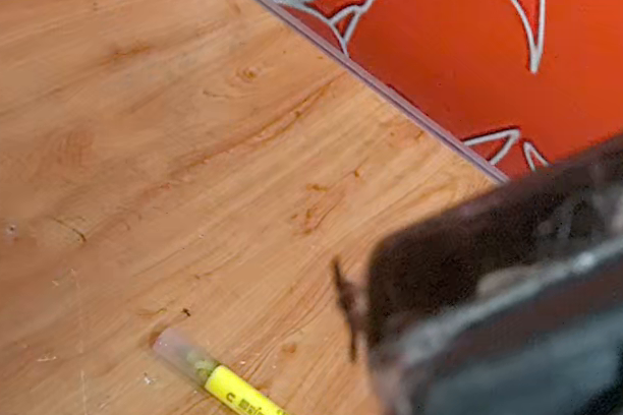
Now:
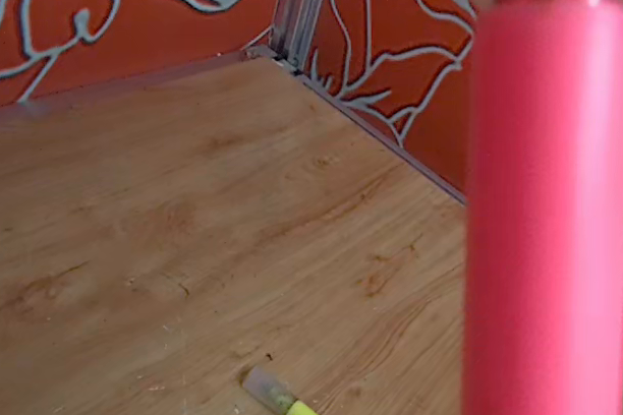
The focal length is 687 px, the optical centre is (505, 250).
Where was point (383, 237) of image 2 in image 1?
[322, 162]
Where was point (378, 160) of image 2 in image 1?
[316, 69]
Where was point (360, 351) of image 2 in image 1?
[296, 299]
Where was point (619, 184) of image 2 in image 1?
moved
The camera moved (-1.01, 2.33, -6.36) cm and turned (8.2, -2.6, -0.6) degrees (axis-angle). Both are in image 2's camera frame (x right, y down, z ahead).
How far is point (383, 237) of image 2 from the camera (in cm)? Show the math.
Same point in image 1: (322, 162)
Lens distortion: small
Corrected for the turn = (322, 162) rotated by (-8.2, 2.6, 0.6) degrees = (357, 260)
Parallax in x = 357 - 383 = -26 px
Pixels from centre = 357 - 505 = -148 px
Depth = (focal length * move right - pixels from centre * move ahead) / parallax = (687 * (-1.01) - (-148) * (-6.36)) / (-26) = (-693.87 - 941.28) / (-26) = -1635.15 / (-26) = 62.9 cm
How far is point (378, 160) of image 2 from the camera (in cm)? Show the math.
Same point in image 1: (316, 69)
Lens distortion: small, but non-square pixels can throw off triangulation
Depth: about 70.1 cm
